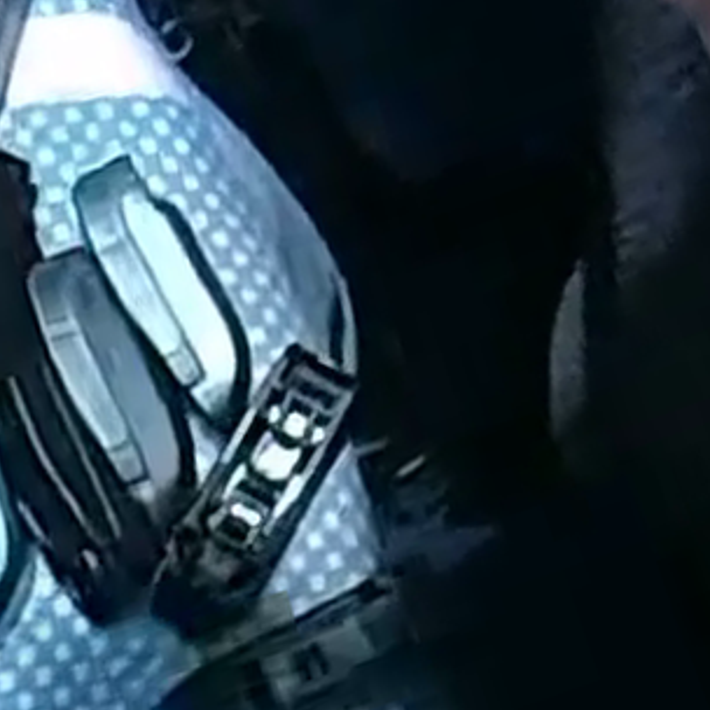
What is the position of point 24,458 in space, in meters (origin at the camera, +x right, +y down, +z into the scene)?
(-0.060, 0.019, 0.314)

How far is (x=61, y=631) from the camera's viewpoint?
1.051ft

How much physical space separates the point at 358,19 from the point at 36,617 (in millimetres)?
733

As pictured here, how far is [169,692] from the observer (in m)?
0.315

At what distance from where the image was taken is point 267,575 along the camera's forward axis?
319 mm

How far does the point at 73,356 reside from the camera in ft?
1.025

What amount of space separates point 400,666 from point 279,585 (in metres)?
0.027

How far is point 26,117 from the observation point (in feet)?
1.090

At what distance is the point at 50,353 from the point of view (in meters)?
0.311

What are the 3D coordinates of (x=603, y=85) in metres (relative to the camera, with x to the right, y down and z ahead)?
(0.152, -0.164, 1.011)

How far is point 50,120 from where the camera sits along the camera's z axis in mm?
333

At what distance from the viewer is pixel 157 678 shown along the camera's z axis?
31.8 centimetres

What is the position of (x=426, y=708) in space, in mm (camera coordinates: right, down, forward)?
(13, 64, 318)

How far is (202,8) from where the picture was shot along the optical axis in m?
1.027
